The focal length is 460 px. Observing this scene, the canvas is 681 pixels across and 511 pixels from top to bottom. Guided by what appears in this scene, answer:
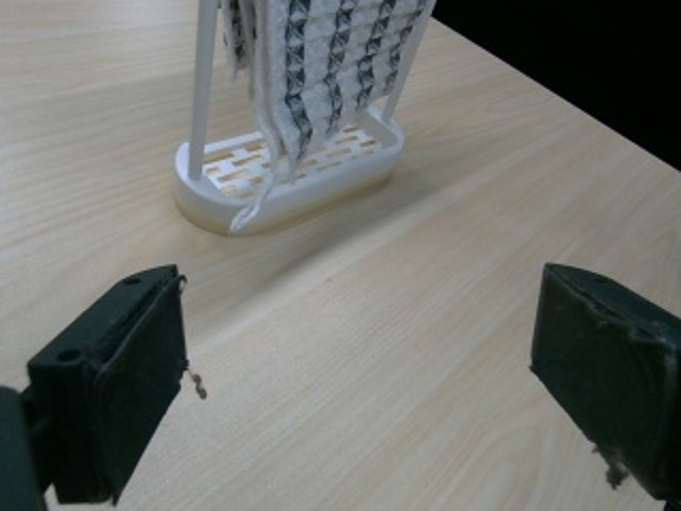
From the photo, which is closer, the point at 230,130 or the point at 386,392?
the point at 386,392

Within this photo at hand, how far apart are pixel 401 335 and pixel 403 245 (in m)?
0.067

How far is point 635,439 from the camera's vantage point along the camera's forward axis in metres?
0.068

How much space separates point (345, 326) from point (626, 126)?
73.2 cm

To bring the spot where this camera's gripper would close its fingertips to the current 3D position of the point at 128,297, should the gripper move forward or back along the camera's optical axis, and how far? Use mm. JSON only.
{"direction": "back", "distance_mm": 40}

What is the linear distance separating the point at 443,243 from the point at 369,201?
56 mm

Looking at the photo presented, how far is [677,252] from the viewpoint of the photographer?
374mm

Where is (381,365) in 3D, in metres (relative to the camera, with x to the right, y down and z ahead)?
(0.020, 0.054, 0.229)

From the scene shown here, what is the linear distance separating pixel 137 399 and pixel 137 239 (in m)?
0.185

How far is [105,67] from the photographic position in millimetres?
331

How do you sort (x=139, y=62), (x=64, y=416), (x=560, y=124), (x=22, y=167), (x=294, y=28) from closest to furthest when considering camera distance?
(x=64, y=416) → (x=294, y=28) → (x=22, y=167) → (x=139, y=62) → (x=560, y=124)

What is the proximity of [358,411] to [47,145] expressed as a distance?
9.16 inches

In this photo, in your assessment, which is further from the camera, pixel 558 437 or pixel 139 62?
pixel 139 62

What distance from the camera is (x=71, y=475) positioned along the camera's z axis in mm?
62

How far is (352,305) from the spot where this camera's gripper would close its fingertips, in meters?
0.136

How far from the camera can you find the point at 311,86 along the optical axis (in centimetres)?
22.0

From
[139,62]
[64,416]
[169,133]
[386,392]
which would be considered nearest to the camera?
[64,416]

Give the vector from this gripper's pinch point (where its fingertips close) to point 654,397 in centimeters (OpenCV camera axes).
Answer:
(3.8, 1.2, -4.9)

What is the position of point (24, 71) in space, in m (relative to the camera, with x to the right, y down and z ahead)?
(-0.215, -0.125, 0.304)

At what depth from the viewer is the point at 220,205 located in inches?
9.45

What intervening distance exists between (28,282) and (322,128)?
0.521 ft

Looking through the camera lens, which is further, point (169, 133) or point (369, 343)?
point (169, 133)

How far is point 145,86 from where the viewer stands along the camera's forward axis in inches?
12.96

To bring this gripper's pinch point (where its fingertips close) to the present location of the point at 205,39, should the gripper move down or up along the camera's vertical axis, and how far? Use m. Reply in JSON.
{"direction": "up", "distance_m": 0.095}

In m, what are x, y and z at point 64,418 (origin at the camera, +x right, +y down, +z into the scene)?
(-0.037, 0.022, 0.059)

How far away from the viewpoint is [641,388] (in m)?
0.067

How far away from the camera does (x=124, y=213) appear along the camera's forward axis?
0.248m
